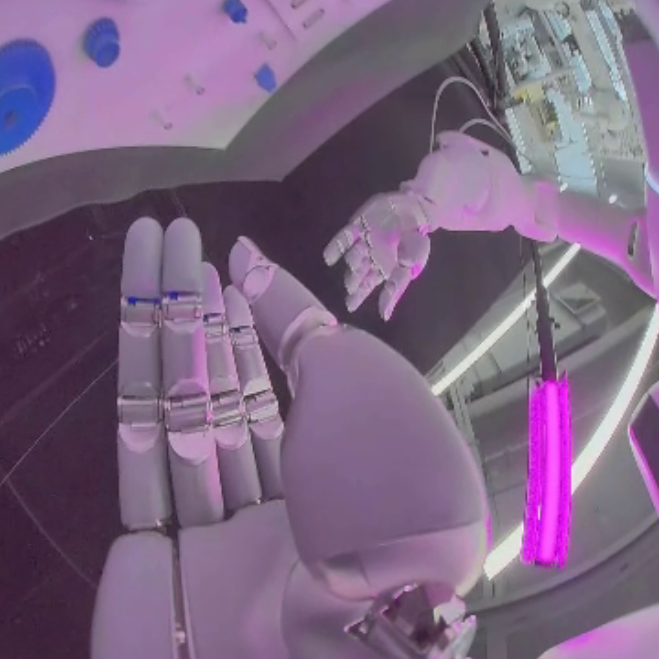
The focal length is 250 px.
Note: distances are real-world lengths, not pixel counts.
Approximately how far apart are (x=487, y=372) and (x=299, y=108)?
3700 millimetres

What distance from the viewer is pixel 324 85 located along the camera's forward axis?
34.6 centimetres

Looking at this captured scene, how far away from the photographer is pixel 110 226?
524 mm

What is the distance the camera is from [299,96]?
0.333 m

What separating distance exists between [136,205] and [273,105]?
0.589 metres

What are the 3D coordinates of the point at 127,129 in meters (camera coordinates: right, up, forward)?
(-0.175, 0.150, 0.147)

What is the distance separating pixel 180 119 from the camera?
19.8 cm

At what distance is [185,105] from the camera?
0.185m

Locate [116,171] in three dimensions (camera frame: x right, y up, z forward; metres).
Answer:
(-0.218, 0.139, 0.178)

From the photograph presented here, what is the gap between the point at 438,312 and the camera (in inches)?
49.81

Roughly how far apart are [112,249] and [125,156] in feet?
1.852

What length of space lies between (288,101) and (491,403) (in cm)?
335.4

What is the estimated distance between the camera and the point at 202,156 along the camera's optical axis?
30.0 centimetres

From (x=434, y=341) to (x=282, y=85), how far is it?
1.266 meters

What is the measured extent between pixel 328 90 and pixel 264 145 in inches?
5.83

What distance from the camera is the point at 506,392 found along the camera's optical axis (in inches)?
104.13

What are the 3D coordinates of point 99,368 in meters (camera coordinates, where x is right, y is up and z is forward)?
(-0.659, -0.080, 0.513)

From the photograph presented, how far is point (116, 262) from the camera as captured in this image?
552mm
